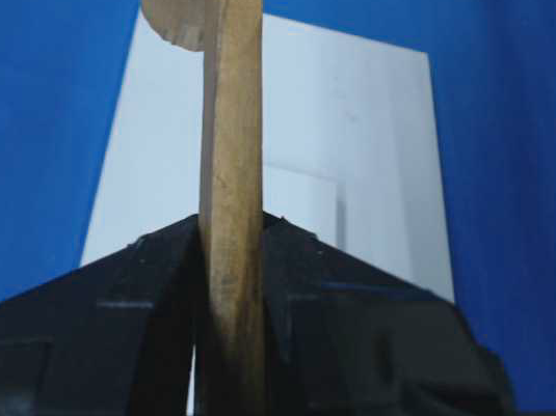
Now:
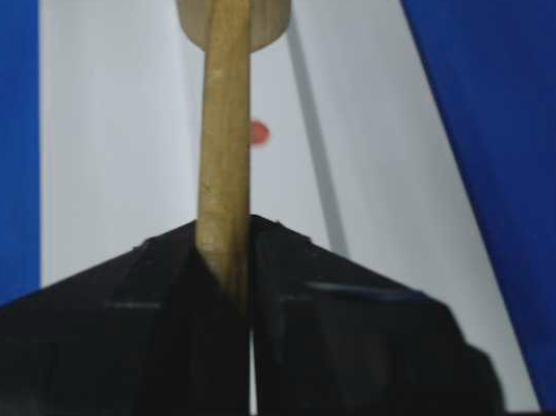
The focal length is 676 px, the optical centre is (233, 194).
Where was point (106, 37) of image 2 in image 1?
[152, 179]
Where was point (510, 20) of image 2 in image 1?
[535, 259]
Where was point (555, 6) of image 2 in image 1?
out of view
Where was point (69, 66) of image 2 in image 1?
[108, 201]
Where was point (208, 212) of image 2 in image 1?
moved
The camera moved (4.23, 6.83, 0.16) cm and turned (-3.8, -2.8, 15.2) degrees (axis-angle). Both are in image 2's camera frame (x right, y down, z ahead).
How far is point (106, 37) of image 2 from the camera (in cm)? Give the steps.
Match in image 1: (152, 179)
Lens distortion: small
Without the rotation = (152, 179) rotated by (3.8, 2.8, -15.2) degrees = (178, 152)
Shift in y = 152 - 37 = 115 px
Pixels from centre = 152 - 194 = -42 px
Depth = (focal length * move down - pixels from centre * move ahead) / shift = (676 * 6.83 - (-42) * 0.16) / 115 = (4617.08 - (-6.72)) / 115 = 4623.8 / 115 = 40.2 cm
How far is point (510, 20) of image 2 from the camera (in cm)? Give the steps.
Match in image 1: (535, 259)
Lens distortion: small
Without the rotation = (535, 259) rotated by (3.8, 2.8, -15.2) degrees = (576, 128)
Shift in y = 128 - 20 = 108 px
Pixels from centre = 128 - 194 = -66 px
Depth = (focal length * move down - pixels from centre * move ahead) / shift = (676 * 6.83 - (-66) * 0.16) / 108 = (4617.08 - (-10.56)) / 108 = 4627.64 / 108 = 42.8 cm
